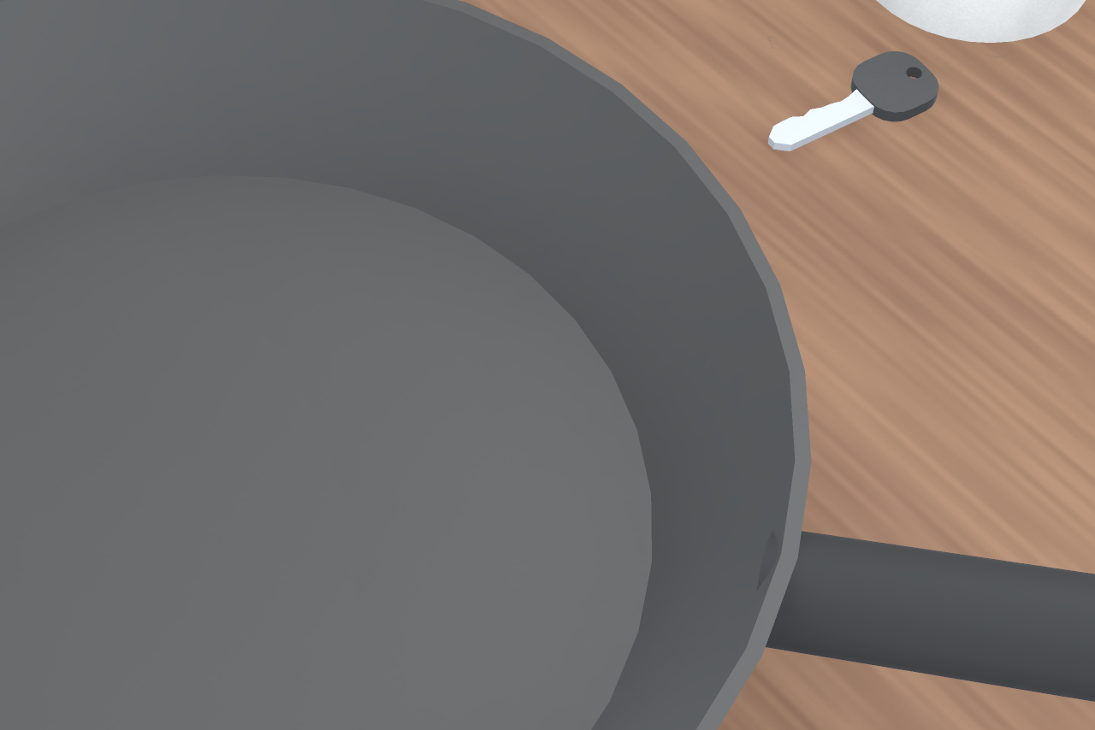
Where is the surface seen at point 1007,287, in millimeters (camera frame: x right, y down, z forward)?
(104, -18, 443)

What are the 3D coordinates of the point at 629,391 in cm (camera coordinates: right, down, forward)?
(1.7, 0.6, 41.6)

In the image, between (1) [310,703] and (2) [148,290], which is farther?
(2) [148,290]

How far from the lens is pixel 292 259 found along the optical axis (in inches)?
17.29

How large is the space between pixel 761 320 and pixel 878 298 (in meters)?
0.066

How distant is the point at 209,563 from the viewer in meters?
0.392

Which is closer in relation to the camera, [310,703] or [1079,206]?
[310,703]

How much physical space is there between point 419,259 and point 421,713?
0.112 metres

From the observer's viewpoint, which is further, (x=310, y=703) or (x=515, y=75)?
(x=515, y=75)

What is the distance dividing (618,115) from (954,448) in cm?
10.1

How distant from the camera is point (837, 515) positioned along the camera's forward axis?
0.406 meters

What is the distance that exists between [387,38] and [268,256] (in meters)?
0.056

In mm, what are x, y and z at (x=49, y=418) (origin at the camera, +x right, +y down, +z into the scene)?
(-105, 11, 412)

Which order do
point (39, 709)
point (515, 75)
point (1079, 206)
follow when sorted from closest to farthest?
point (39, 709) → point (515, 75) → point (1079, 206)

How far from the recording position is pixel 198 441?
16.12 inches

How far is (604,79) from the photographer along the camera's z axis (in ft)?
1.368

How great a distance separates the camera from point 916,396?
0.424 meters

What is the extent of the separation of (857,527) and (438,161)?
0.411 ft

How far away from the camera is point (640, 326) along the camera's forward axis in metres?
0.415

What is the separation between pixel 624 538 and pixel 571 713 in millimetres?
41

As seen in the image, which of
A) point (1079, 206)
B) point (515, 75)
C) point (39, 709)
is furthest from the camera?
point (1079, 206)

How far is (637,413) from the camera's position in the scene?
0.413 m

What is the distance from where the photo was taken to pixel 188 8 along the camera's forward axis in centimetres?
43.8
